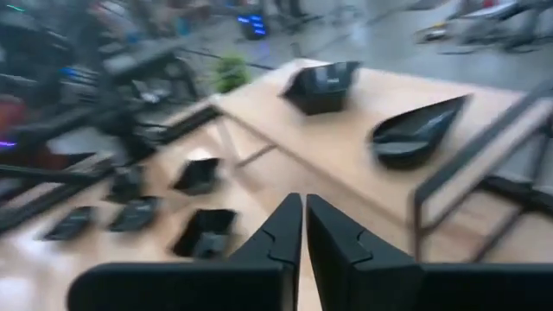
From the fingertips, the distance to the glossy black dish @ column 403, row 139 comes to 15.4 cm.
